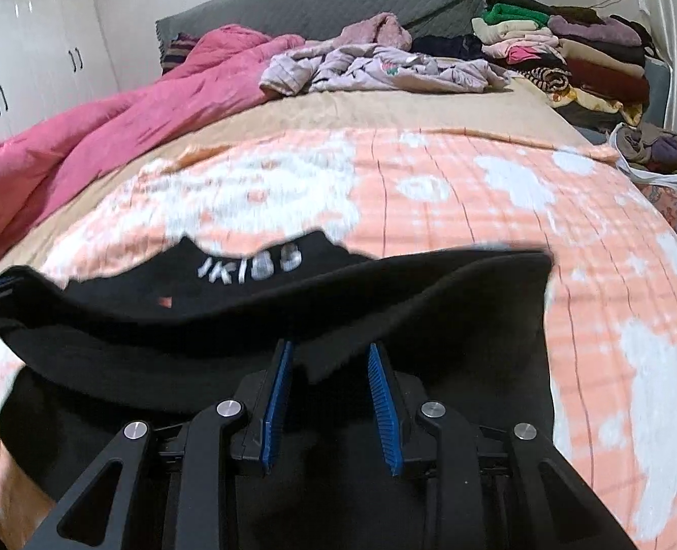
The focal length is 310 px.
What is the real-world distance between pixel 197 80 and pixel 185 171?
0.55m

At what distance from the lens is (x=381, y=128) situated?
50.4cm

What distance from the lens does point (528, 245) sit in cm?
25.0

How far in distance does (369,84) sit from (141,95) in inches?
34.94

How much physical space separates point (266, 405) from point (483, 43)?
1850mm

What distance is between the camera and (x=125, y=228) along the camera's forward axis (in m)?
0.36

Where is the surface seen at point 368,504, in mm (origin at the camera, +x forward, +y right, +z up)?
(103, 13, -95)

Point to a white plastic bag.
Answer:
(673, 167)

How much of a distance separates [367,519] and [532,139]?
1.882 feet

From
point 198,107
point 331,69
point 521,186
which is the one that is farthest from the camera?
point 331,69

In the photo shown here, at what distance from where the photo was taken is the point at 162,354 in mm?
176

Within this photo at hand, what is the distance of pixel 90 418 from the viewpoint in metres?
0.14

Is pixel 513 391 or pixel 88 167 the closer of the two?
pixel 513 391

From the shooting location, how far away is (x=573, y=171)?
34.8 centimetres

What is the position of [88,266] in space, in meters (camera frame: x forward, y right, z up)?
(0.297, -0.311, 0.010)

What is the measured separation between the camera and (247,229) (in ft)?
1.03

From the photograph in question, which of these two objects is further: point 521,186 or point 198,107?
point 198,107

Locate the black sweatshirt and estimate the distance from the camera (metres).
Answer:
[242, 315], 0.165 metres

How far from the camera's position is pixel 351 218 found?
305 mm
